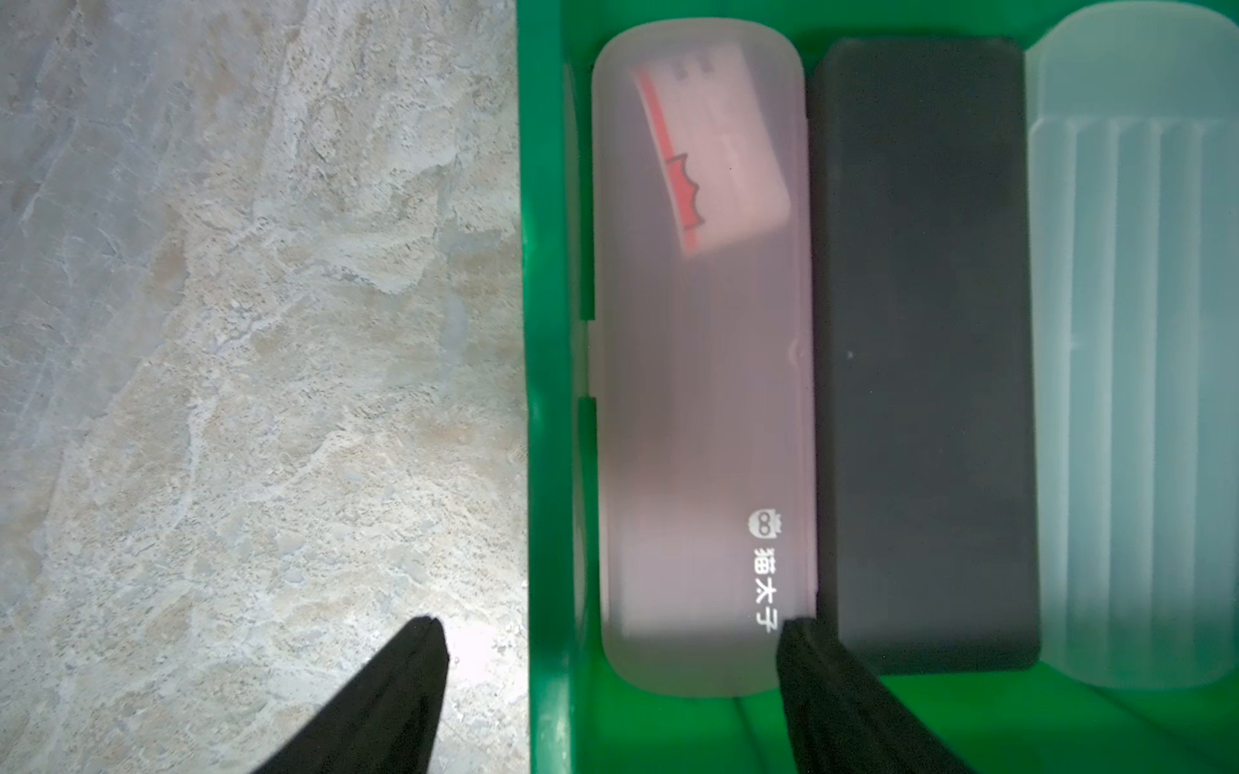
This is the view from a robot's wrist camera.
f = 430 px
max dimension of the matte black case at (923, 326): 7.6 inches
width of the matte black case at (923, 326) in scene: 2.7 inches
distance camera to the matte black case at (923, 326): 5.5 inches
